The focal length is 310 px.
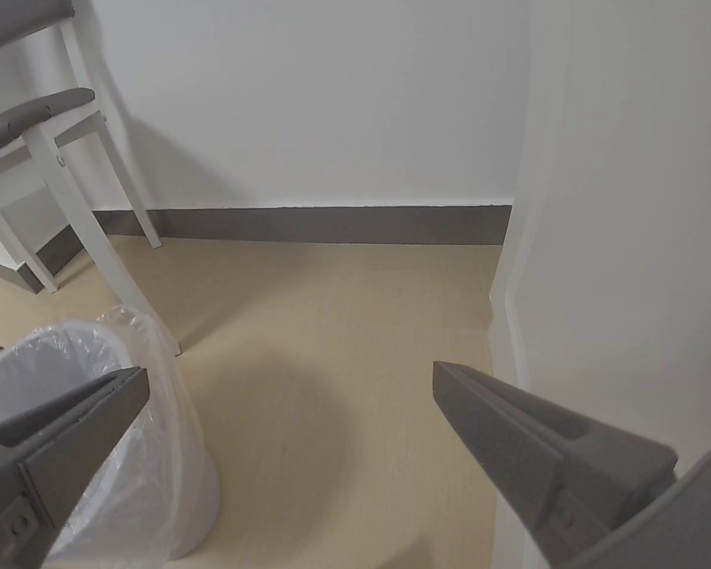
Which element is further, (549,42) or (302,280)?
(302,280)

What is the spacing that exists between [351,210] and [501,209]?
0.927 feet

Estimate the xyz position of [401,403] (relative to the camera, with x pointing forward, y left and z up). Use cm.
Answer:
(42.9, -6.6, -16.2)

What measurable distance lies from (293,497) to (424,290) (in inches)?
14.79

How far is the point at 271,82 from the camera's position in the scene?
42.5 centimetres

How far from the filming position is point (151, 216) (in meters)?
0.679

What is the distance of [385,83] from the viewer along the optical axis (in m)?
0.418

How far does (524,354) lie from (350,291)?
1.096 ft

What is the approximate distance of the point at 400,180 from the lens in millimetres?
542

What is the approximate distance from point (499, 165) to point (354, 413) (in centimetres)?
44.9

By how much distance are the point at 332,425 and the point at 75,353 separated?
1.050 ft

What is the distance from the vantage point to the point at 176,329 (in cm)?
52.2

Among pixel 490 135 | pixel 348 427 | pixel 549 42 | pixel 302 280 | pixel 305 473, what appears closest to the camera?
pixel 549 42

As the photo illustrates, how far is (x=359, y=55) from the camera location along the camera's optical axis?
0.388 meters

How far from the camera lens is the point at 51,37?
1.055 ft

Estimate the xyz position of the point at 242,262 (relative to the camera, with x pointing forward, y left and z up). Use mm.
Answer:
(643, 243, 43)

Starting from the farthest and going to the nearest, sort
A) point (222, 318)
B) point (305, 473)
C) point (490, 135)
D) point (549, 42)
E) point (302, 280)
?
point (302, 280) > point (222, 318) > point (490, 135) > point (305, 473) > point (549, 42)

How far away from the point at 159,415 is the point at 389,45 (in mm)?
528

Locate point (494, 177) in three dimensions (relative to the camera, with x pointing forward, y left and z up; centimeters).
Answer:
(51.5, -25.1, 17.5)

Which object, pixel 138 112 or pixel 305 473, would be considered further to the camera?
pixel 138 112

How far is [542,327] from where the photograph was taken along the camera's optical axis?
0.809 feet

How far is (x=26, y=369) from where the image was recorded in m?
0.200

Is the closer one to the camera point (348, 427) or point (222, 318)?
point (348, 427)
